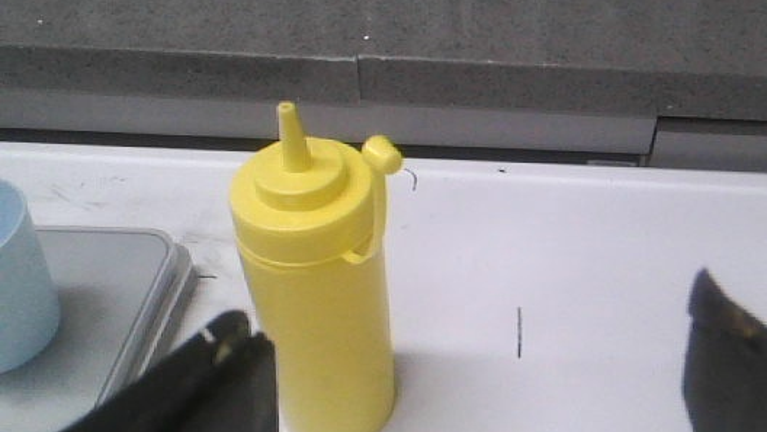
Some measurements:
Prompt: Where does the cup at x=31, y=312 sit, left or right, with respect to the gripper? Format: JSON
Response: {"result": "left"}

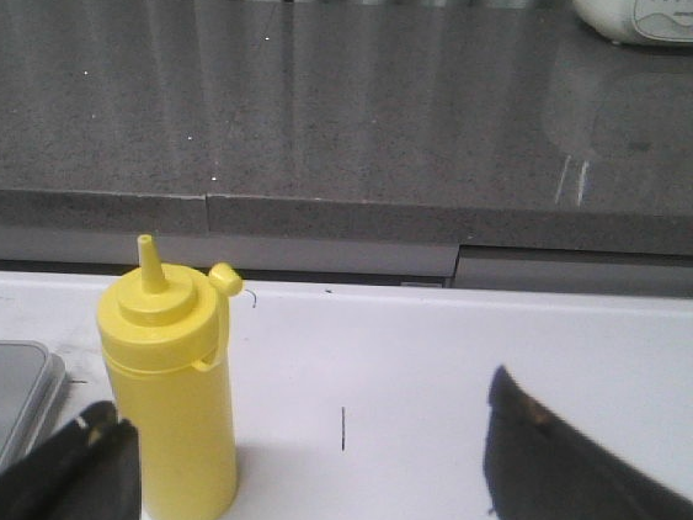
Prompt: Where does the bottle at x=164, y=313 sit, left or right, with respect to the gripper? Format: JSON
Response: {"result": "left"}

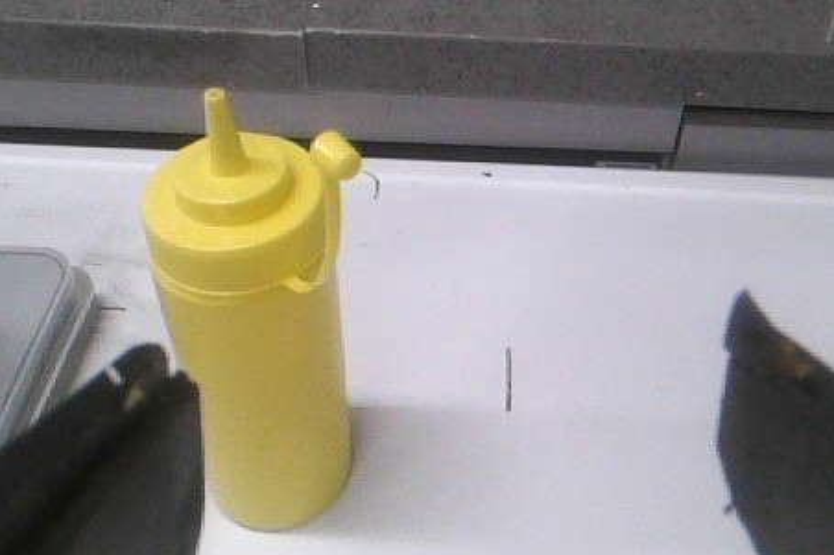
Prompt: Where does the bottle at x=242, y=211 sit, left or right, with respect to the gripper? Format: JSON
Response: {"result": "left"}

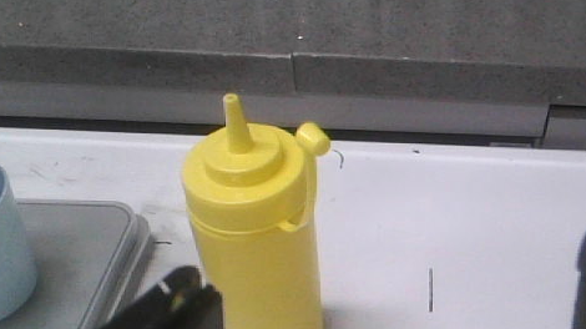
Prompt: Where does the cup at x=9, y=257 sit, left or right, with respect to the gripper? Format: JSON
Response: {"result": "left"}

